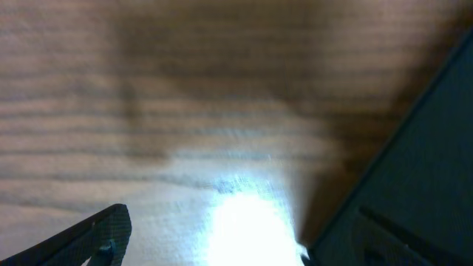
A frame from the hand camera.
**Question:** How far should the fingers shift up or down, in the wrist frame, to be in line with the bright light glare? Give it in centimeters. Count up as positive.
**Answer:** -5.5

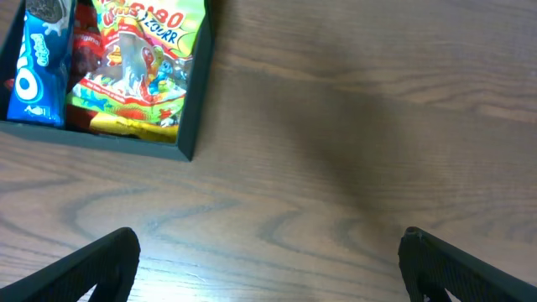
**Question:** How far should the fingers shift up or down, in the wrist frame, to be in line with the Oreo packet? Give it in centimeters. Positive means up.
**Answer:** 3.8

